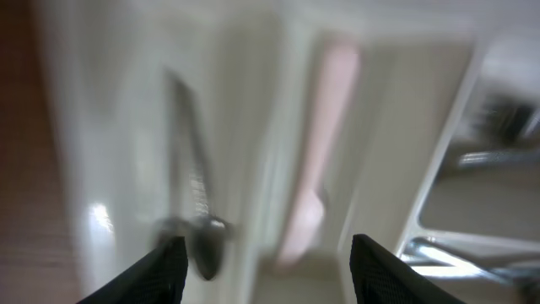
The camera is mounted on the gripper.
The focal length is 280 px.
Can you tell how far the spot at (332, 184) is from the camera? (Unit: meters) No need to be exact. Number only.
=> 0.19
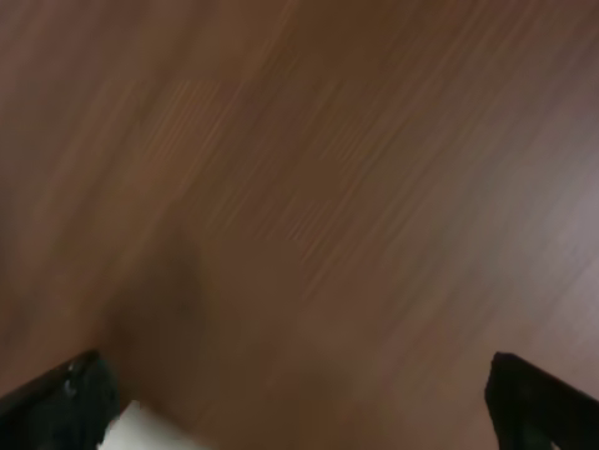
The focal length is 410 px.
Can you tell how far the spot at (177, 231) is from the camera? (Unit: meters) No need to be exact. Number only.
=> 0.21
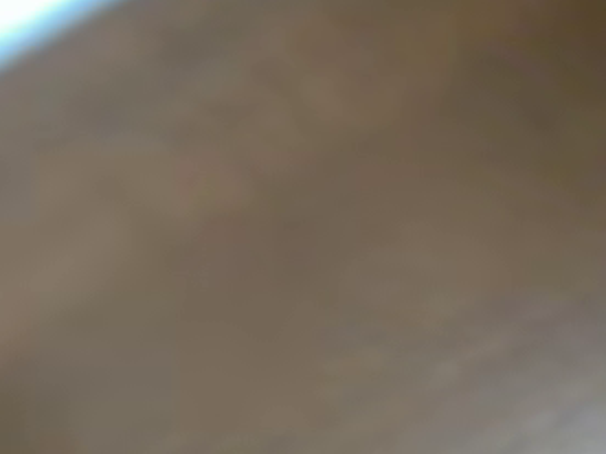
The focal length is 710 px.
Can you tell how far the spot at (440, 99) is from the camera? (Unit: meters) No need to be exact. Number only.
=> 0.41
